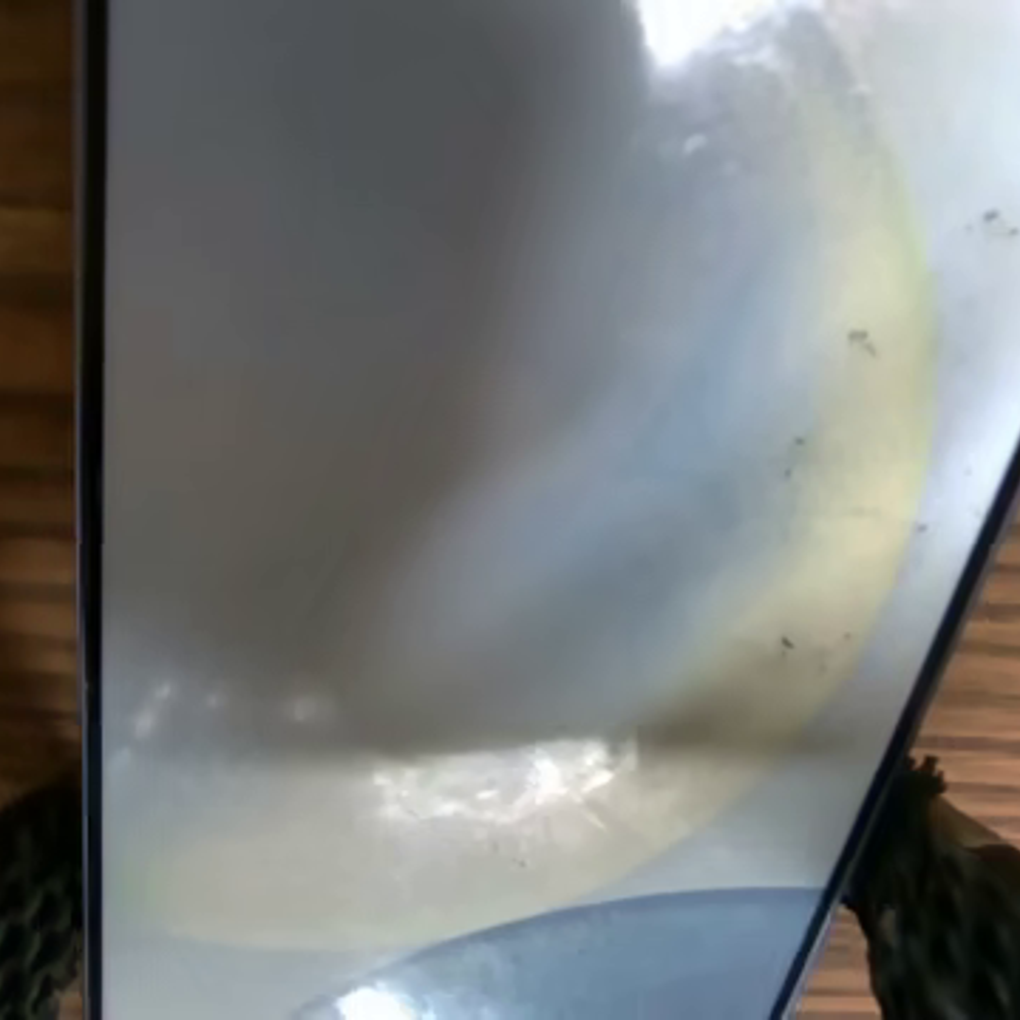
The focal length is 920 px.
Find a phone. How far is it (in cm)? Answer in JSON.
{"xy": [599, 287], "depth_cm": 6.5}
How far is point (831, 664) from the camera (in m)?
0.08
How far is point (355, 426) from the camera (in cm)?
6.9
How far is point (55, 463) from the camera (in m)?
0.08
